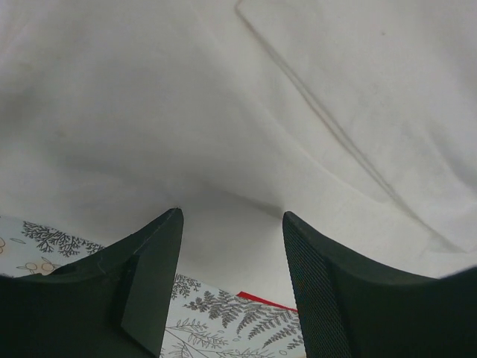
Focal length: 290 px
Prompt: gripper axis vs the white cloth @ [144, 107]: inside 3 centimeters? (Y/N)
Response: N

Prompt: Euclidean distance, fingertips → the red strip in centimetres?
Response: It measures 7.8 centimeters.

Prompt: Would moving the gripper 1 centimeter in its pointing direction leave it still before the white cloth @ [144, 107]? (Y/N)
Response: Y

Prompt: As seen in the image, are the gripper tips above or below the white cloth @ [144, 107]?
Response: In the image, the gripper tips are below the white cloth @ [144, 107].

